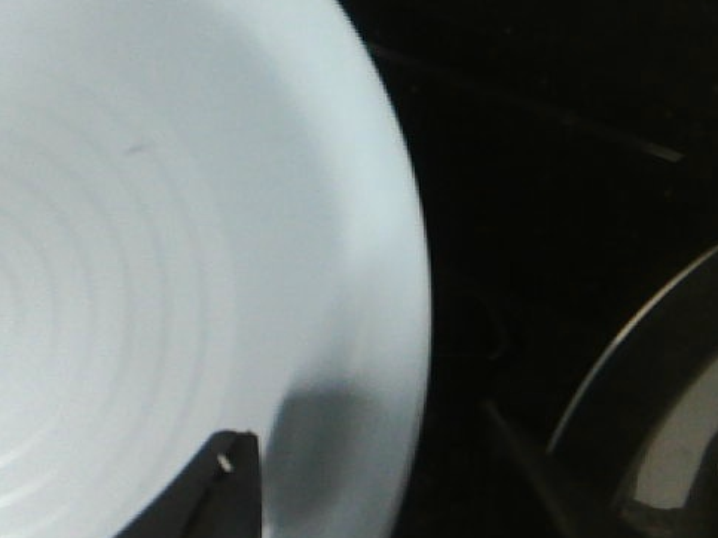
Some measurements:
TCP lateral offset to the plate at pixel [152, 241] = left by 1.6 inches
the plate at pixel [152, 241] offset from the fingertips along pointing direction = 1.3 inches
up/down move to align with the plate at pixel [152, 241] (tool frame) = up by 1.1 inches
